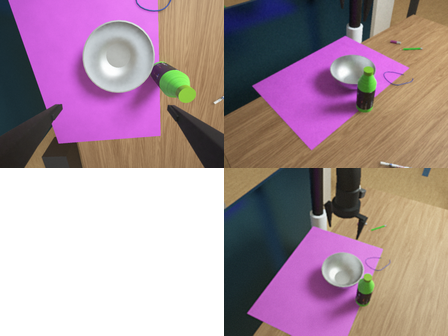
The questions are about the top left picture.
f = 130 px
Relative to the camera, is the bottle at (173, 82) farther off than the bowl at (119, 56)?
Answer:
no
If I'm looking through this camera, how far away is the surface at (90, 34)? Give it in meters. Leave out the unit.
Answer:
0.301
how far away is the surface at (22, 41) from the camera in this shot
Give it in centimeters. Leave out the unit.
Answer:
70.6
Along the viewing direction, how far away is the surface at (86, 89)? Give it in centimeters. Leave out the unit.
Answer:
42.5
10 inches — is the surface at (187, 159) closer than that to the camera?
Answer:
no
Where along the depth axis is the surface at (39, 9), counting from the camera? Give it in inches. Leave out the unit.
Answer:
13.8
